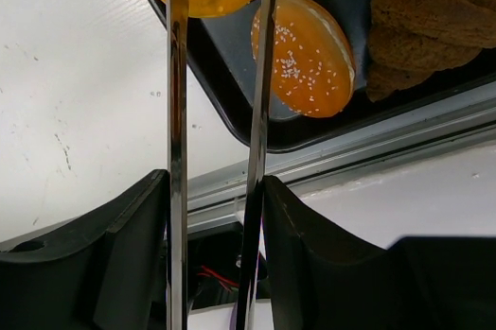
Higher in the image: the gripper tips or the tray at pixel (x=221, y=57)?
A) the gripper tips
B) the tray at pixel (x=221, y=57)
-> B
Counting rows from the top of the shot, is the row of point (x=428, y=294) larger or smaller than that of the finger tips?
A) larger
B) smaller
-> A
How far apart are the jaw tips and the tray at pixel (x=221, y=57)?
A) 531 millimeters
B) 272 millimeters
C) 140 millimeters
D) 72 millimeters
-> C
